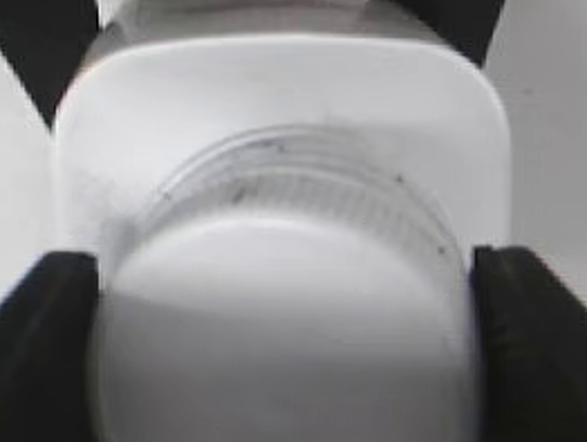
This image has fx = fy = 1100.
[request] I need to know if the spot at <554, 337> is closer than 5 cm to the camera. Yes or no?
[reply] no
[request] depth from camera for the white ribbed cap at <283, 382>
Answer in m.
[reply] 0.096 m
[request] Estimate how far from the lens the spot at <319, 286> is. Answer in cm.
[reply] 9.4 cm
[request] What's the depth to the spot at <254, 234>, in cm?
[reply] 9.3 cm
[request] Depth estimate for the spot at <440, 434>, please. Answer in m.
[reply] 0.097 m
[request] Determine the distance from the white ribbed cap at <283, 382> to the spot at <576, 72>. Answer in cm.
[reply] 14.4 cm
